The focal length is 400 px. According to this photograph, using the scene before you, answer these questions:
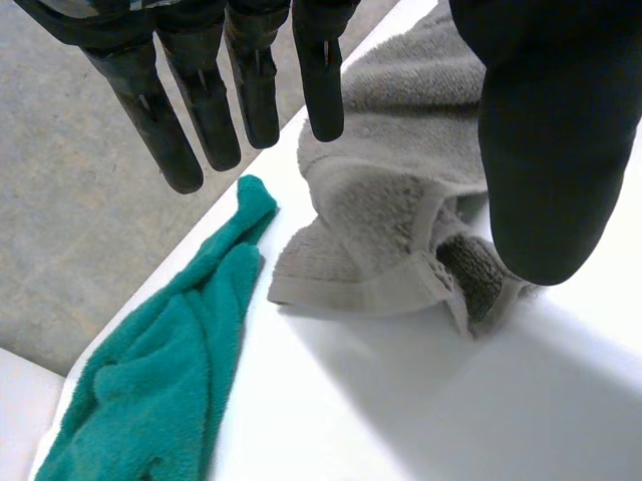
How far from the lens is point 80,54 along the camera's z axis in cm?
55.4

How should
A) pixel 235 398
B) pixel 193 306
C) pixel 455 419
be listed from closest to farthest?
pixel 455 419 < pixel 235 398 < pixel 193 306

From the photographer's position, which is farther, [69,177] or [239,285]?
[69,177]

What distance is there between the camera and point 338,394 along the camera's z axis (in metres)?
0.208

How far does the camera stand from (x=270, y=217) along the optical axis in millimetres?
425

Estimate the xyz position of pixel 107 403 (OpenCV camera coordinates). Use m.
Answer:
(-0.169, 0.126, 0.309)

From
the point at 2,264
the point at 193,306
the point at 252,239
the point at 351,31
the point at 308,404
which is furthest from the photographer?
the point at 351,31

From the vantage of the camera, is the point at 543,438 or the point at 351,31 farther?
the point at 351,31

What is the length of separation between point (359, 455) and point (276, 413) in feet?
0.229

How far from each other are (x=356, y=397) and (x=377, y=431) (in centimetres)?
2.4

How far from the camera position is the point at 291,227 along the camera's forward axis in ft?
1.251

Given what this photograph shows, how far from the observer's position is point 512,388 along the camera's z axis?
0.151 m

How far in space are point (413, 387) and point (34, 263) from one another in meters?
0.633

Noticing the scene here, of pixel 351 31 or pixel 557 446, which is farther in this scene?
pixel 351 31

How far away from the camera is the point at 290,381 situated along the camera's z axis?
0.791ft

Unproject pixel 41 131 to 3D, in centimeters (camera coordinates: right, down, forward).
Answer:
(-40.0, -16.0, 55.7)

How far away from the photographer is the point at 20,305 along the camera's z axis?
59.9cm

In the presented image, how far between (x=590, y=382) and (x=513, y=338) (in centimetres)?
3.2

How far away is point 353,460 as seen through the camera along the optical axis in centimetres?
17.7

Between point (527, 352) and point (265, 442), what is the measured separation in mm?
148

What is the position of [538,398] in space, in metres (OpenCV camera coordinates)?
(0.079, 0.057, 0.143)

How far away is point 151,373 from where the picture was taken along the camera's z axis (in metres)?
0.288

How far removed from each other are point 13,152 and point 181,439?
1.763 feet
